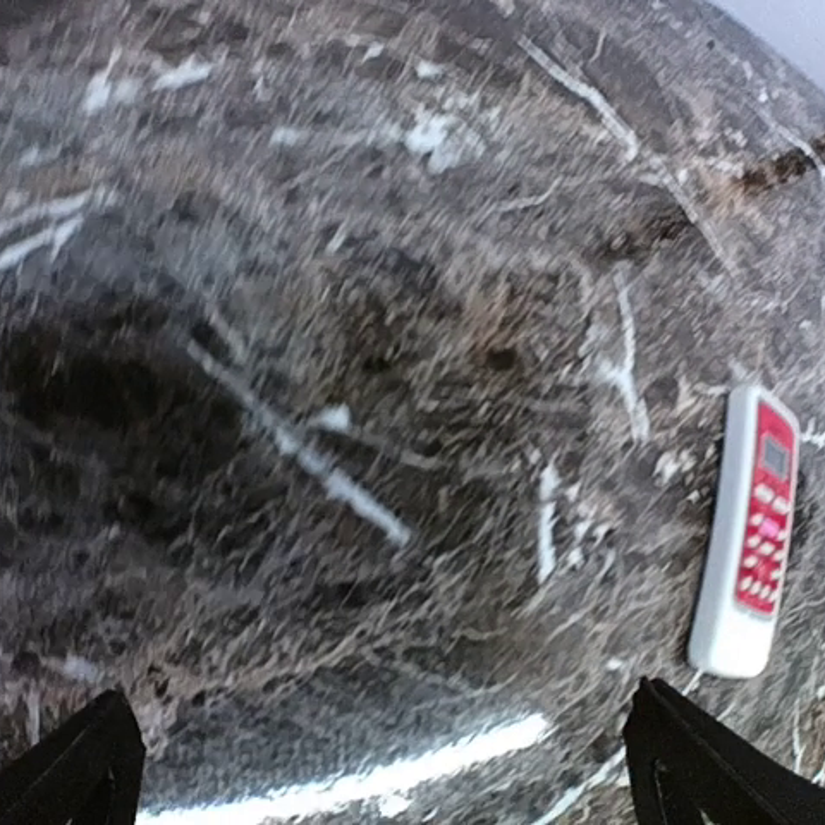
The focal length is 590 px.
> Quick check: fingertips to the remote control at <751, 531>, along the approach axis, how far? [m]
0.12 meters.
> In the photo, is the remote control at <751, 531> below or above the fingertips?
Above.
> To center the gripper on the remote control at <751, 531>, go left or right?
Right.
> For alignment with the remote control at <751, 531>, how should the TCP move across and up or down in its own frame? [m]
Right: 0.16 meters / down: 0.05 meters.
